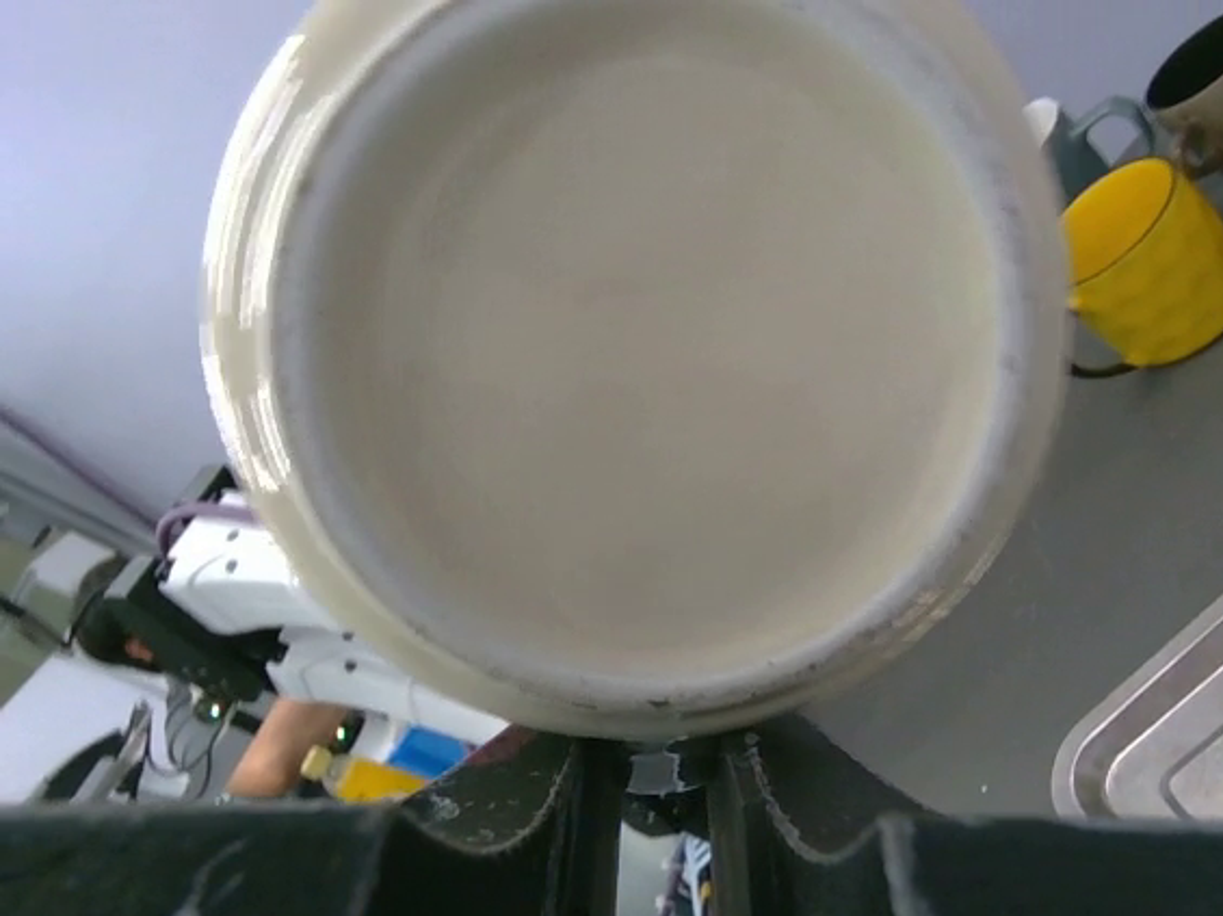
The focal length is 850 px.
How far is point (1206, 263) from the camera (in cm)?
44.6
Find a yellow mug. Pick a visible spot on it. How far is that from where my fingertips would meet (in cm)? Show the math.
Where the fingertips would meet: at (671, 642), depth ≈ 14.9 cm
Yellow mug: at (1161, 269), depth ≈ 44.2 cm
Forward = object depth − fingertip depth = 44.2 − 14.9 = 29.3 cm
Right of the fingertips ≈ 25.0 cm
Down from the fingertips ≈ -15.6 cm
Distance = √(forward² + right² + down²) = √(29.3² + 25.0² + (-15.6)²) = 41.6 cm
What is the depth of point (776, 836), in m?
0.063
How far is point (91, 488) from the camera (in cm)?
74.3
